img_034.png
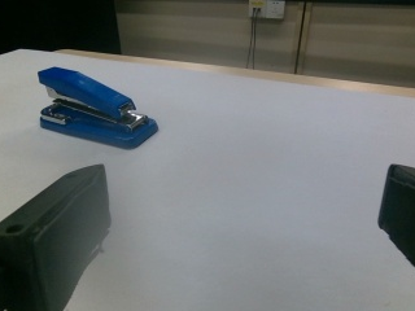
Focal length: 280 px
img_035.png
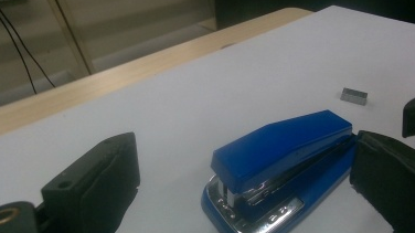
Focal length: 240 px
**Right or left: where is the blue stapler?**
right

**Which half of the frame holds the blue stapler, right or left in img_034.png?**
left

